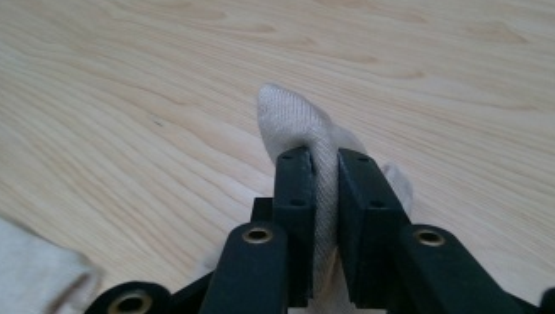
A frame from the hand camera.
Query: distance from the surface at x=467, y=216 to the thin beige sock at x=318, y=144? Use a full sentence.
Result: The Euclidean distance from the surface at x=467, y=216 to the thin beige sock at x=318, y=144 measures 105mm.
Query: Is the thin beige sock at x=318, y=144 located more distant from the camera compared to the surface at x=285, y=49? Answer yes or no.
Result: No.
Query: Checking: how far is the surface at x=322, y=164 from the surface at x=285, y=49? Use a full sentence.
Result: In the real scene, the surface at x=322, y=164 and the surface at x=285, y=49 are separated by 185mm, point to point.
Query: distance from camera to the surface at x=481, y=43? Use a full sentence.
Result: In this image, the depth of the surface at x=481, y=43 is roughly 241mm.
Query: In this picture, how far from the camera is the surface at x=545, y=48? Use a full sentence.
Result: The range from the camera to the surface at x=545, y=48 is 231mm.
Query: I want the one farther from the camera, the surface at x=467, y=216 or the surface at x=322, y=164. Use a full sentence.
Result: For the surface at x=467, y=216 versus the surface at x=322, y=164, the deeper object is the surface at x=467, y=216.
